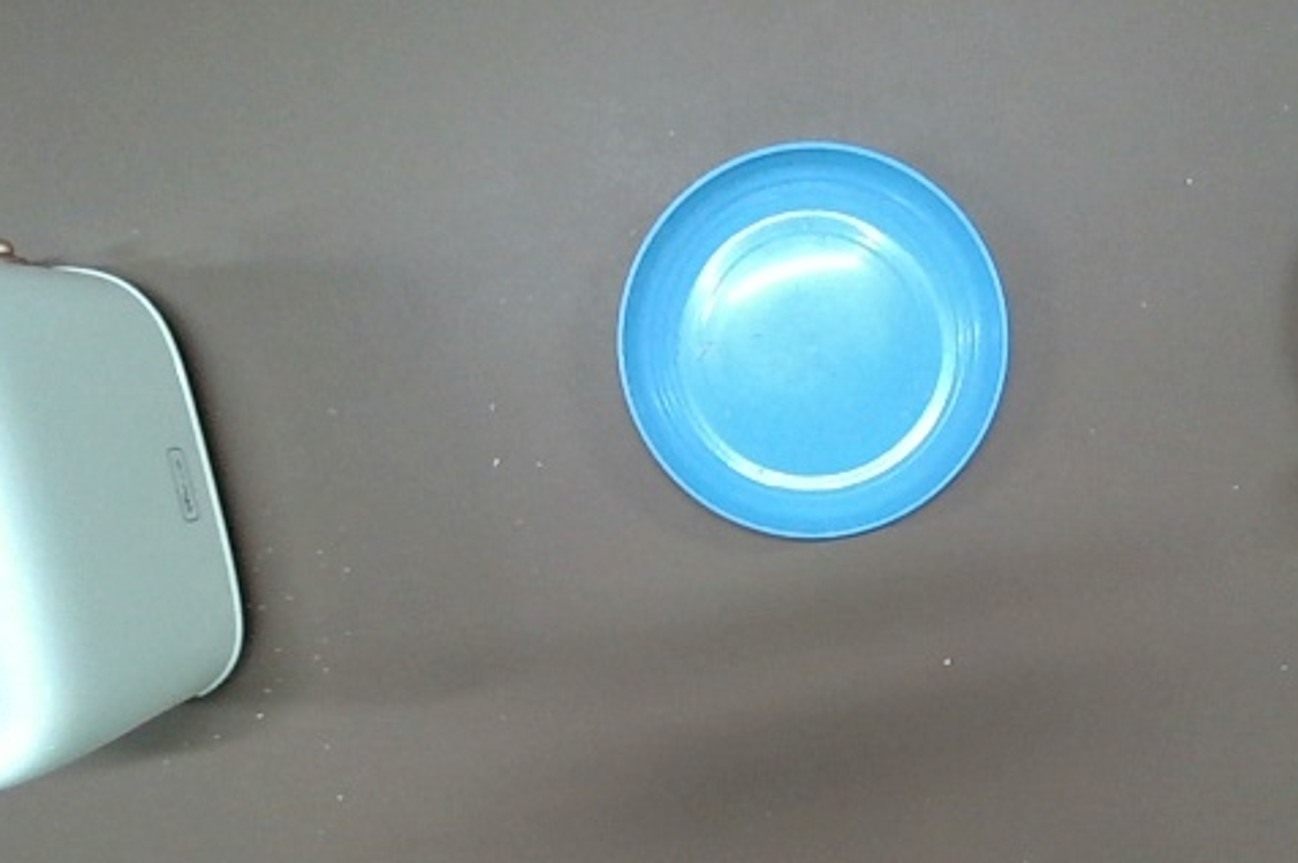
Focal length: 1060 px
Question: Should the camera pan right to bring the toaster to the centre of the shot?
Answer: No.

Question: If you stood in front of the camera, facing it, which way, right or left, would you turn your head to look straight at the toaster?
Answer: Right.

